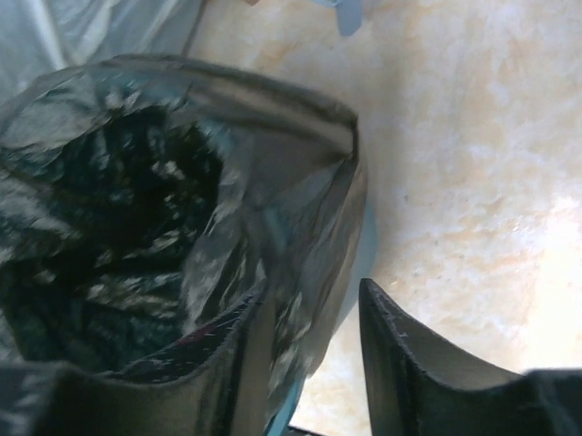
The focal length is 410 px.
Query: Please say distance from gripper finger tip until the trash bag located at (156, 195). In metres, please. Round it. Leave out the unit.
Result: 0.18
